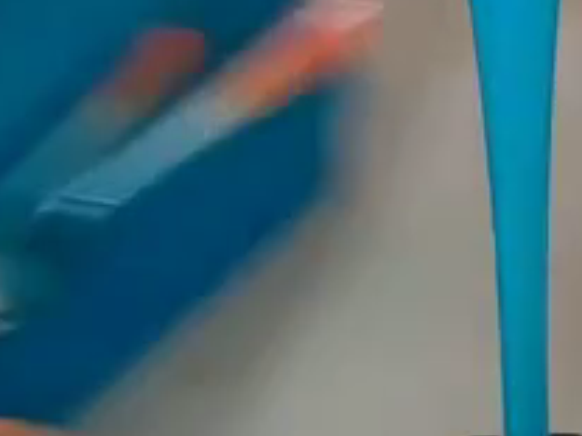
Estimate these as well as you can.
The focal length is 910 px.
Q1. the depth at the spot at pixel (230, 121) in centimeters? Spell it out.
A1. Thirty centimetres

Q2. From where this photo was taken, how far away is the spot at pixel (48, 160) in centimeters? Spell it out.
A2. Thirty-five centimetres

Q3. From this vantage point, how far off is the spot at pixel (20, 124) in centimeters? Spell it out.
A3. Thirty-seven centimetres

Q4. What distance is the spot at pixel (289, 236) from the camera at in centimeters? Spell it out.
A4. Thirty-three centimetres

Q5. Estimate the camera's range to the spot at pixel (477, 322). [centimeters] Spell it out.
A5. Thirty-one centimetres

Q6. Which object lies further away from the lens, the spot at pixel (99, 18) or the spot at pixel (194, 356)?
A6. The spot at pixel (99, 18)

